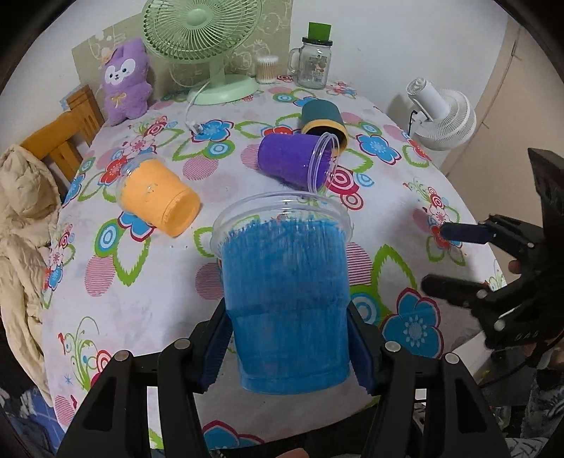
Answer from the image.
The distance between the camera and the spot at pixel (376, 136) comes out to three hundred forty-two millimetres.
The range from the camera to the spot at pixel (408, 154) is three hundred twenty-six millimetres.
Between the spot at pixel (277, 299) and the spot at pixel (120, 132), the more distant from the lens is the spot at pixel (120, 132).
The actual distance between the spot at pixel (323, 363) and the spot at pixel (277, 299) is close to thirty-three millimetres.
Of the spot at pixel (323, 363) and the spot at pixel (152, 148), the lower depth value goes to the spot at pixel (323, 363).
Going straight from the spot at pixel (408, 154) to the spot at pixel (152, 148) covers four hundred fifty-nine millimetres.
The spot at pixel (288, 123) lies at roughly three hundred thirty-eight millimetres from the camera.
